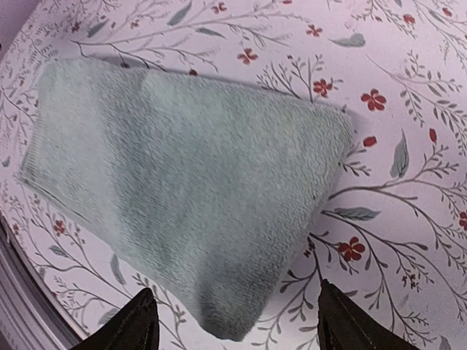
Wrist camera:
Along the gripper's pointing direction, how far is the fingertip plane from the green towel at [183, 189]? Use a full sentence.
=> The forward distance from the fingertips along the gripper's axis to the green towel at [183, 189] is 0.063 m.
In the wrist camera image, what side-to-side and up-down translation aligns the tool tip with the green towel at [183, 189]? Use a full sentence.
=> The horizontal and vertical correction to target the green towel at [183, 189] is 0.031 m to the left and 0.017 m up.
